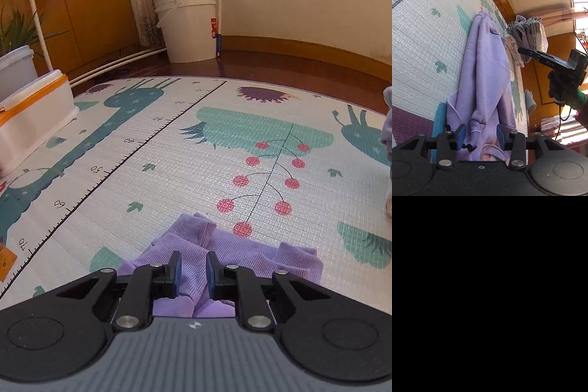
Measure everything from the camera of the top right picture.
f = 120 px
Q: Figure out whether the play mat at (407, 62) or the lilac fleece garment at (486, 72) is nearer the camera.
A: play mat
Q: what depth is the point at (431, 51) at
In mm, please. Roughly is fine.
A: 159
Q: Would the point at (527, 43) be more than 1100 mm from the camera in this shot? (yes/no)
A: No.
